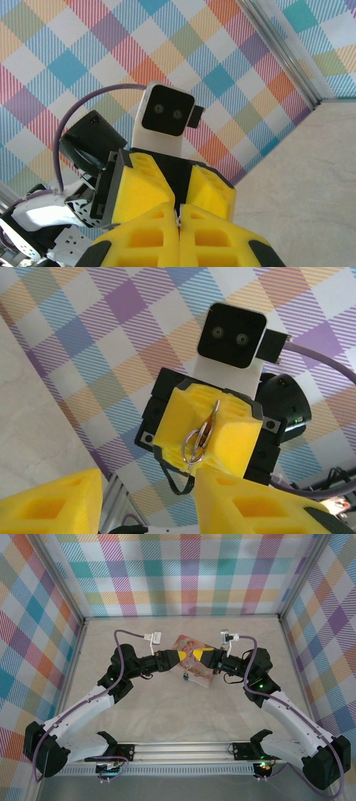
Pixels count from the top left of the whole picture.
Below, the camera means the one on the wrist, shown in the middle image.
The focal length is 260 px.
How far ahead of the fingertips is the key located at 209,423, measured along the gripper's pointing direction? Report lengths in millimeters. roughly 29 millimeters
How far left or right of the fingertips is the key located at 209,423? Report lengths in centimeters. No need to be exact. 3 centimeters right
